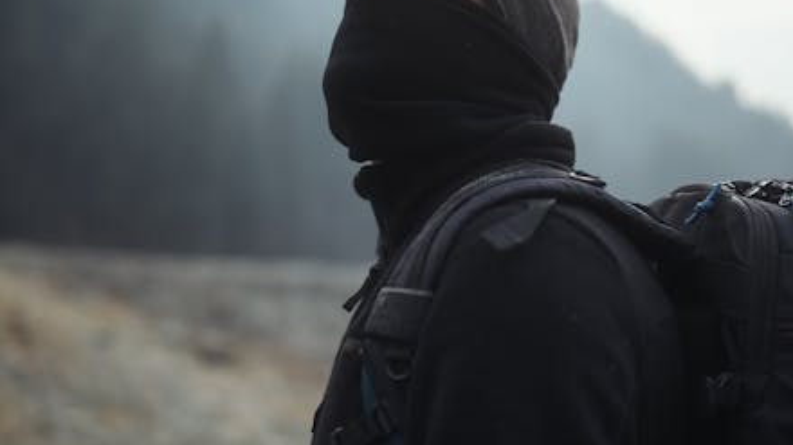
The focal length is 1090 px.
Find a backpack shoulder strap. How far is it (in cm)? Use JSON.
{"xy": [431, 260], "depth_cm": 77.6}
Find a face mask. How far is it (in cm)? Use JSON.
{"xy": [424, 72], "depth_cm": 91.8}
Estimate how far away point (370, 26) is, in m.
0.95
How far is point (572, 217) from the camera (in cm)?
77.2
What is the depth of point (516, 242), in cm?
74.0
